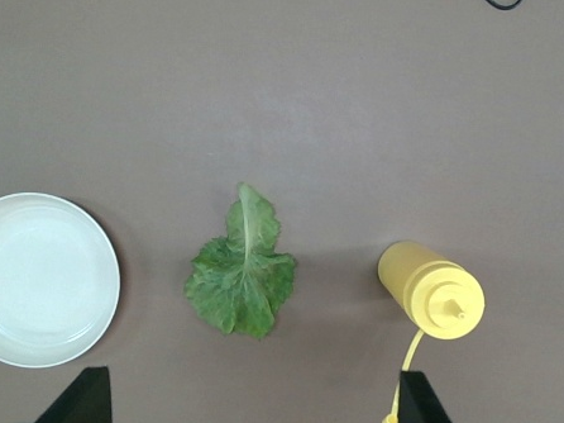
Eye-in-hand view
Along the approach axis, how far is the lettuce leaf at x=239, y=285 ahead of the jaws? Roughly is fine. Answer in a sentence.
Moving straight along its axis, the tool tip reaches the level of the lettuce leaf at x=239, y=285 after 38 centimeters.

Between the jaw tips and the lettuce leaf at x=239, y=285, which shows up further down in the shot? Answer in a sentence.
In the shot, the jaw tips appear further down.

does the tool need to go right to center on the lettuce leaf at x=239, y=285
no

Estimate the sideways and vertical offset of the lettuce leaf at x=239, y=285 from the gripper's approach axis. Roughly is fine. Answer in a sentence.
In gripper coordinates, pointing the fingers straight at the lettuce leaf at x=239, y=285 calls for a shift of 4 centimeters to the left and 8 centimeters down.

